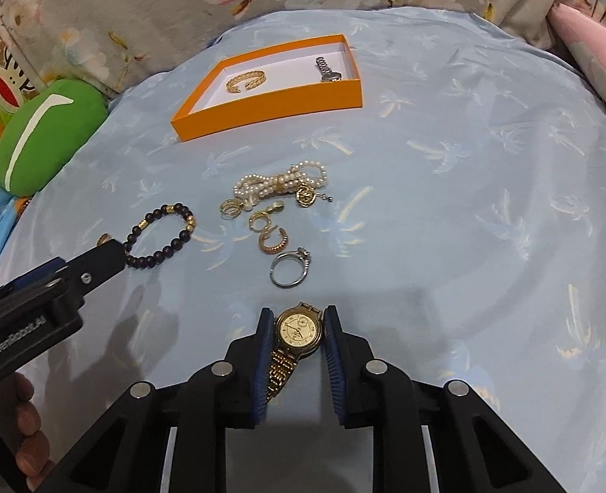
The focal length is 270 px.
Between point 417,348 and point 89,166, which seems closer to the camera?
point 417,348

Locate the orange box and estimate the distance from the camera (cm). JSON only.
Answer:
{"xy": [272, 102], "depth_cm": 23.9}

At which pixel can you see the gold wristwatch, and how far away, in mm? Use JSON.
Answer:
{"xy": [299, 329], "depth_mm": 119}

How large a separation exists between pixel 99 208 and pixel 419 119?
1.136 feet

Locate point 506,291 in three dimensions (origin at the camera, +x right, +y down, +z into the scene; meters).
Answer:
(0.108, 0.024, 0.113)

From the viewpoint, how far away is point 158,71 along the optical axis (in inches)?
18.73

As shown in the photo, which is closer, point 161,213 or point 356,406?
point 356,406

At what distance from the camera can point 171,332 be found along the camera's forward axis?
0.465 ft

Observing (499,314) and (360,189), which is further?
(360,189)

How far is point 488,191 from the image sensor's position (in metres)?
0.15

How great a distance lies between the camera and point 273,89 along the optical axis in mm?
306

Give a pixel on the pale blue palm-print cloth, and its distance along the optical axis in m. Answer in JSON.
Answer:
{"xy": [451, 219], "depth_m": 0.146}

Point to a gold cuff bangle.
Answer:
(252,76)

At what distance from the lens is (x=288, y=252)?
15.5cm

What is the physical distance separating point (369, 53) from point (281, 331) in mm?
400

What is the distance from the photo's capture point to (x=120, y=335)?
14.6 centimetres

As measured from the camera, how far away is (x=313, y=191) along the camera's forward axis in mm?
175

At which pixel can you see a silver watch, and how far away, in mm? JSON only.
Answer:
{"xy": [327, 69], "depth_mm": 295}

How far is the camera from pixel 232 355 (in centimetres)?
8.6

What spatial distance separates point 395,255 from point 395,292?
21mm

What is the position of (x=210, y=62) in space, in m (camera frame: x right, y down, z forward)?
(-0.175, -0.351, 0.410)

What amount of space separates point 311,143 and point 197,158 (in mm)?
114
